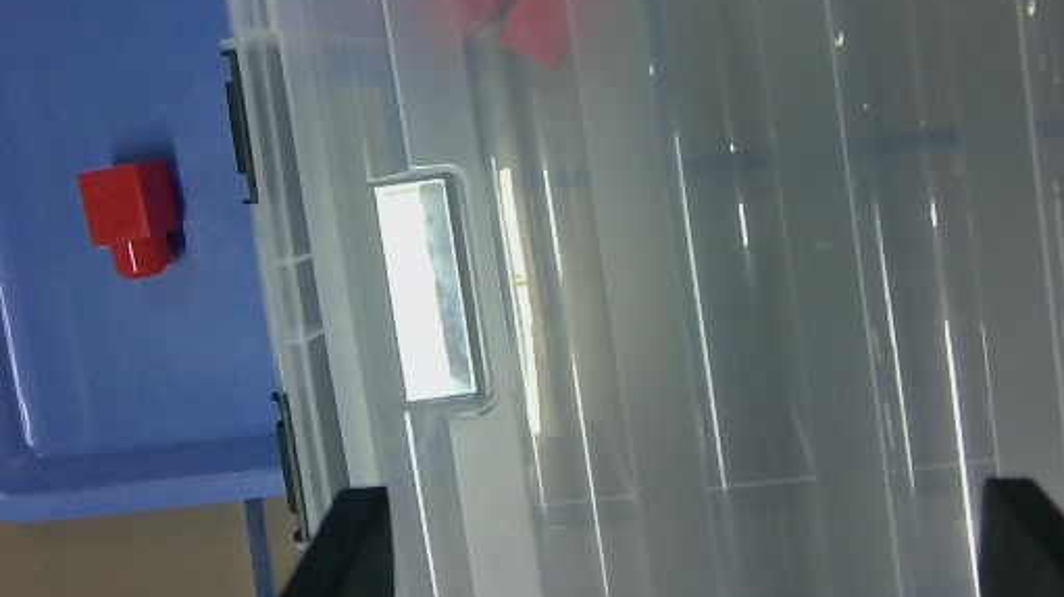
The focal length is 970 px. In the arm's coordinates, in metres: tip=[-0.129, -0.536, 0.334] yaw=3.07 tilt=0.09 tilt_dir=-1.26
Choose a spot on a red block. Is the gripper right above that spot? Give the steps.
Red block: at (130, 204)
Spot straight below the gripper: (656, 247)
Error right in the picture ≈ -0.258 m
Error up in the picture ≈ 0.030 m
Picture right, in the arm's axes = (cos(yaw), sin(yaw)) = (cos(3.07), sin(3.07)) = (-0.997, 0.072)
Picture up, in the arm's axes = (-sin(yaw), cos(yaw)) = (-0.072, -0.997)
Move = error right · picture right + error up · picture up = -0.258 · (-0.997, 0.072) + 0.030 · (-0.072, -0.997) = (0.255, -0.048) m
New position = tip + move = (-0.129, -0.536) + (0.255, -0.048) = (0.126, -0.584) m
Length of the move = √(0.255² + (-0.048)²) = 0.259 m
Lined up (within 0.02 m)? 0.259 ≥ 0.02, so no
